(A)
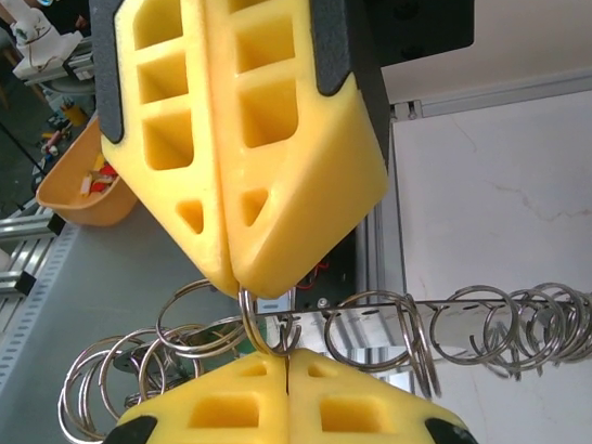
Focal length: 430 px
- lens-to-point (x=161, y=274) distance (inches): 22.8
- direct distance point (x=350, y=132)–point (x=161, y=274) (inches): 21.7
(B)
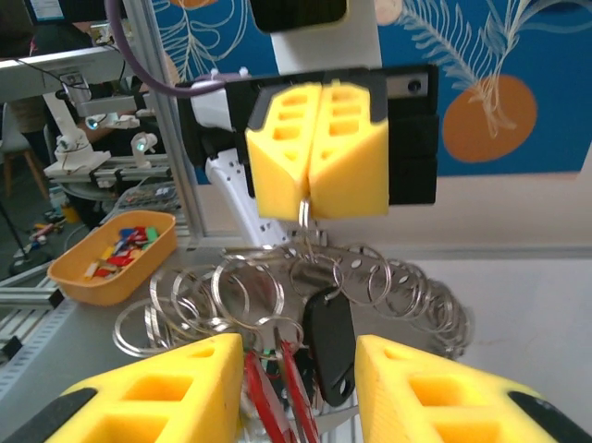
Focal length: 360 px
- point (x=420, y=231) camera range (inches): 31.7
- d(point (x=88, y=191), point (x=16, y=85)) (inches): 22.0
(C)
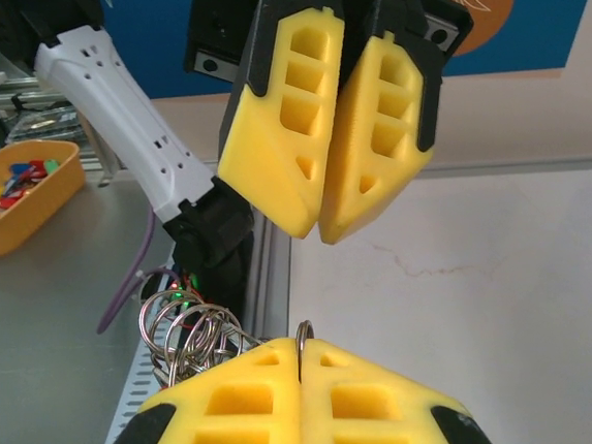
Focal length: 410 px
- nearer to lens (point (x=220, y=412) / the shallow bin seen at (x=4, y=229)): point (x=220, y=412)
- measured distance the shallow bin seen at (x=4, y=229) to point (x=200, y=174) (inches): 14.2
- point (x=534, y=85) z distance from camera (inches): 26.1
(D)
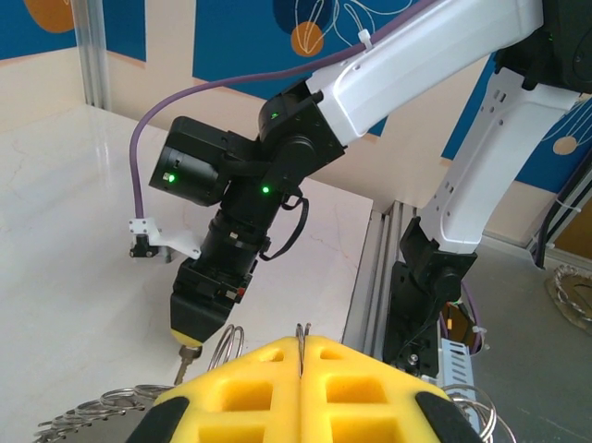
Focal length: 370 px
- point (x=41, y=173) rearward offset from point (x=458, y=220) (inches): 8.0
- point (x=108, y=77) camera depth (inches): 32.5
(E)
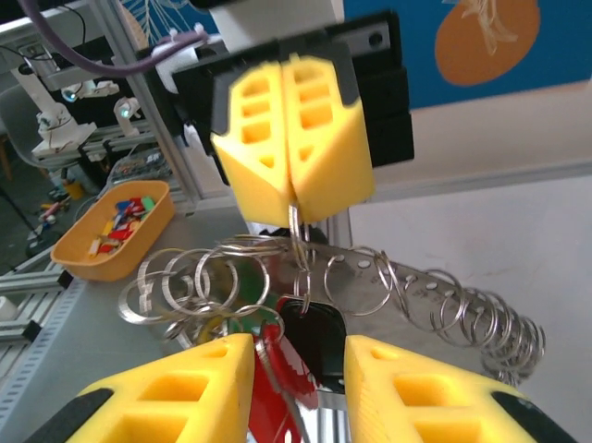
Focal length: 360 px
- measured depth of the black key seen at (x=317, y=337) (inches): 4.5
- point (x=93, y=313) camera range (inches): 24.8
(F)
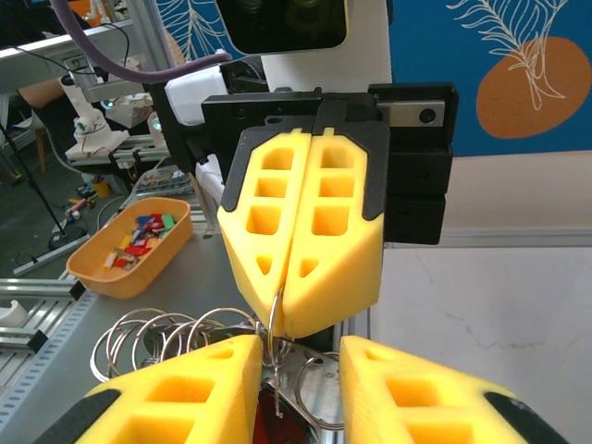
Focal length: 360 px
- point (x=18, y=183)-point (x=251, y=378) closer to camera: point (x=251, y=378)
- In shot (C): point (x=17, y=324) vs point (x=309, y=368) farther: point (x=17, y=324)
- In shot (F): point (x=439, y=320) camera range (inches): 21.4
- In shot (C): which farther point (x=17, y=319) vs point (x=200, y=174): point (x=17, y=319)
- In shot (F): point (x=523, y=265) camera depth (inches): 23.7
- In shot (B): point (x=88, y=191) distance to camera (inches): 48.6
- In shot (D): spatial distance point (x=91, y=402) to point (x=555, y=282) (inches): 28.9
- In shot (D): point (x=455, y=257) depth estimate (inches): 16.7
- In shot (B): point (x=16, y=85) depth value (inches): 28.5
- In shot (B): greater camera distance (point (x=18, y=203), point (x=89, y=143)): point (x=18, y=203)
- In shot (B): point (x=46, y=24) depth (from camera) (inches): 26.2
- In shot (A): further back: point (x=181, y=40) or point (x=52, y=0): point (x=52, y=0)
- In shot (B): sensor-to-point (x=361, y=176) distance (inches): 4.5
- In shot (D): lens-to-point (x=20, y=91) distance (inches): 26.9
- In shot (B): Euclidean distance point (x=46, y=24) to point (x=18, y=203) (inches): 117.9
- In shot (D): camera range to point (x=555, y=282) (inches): 25.6
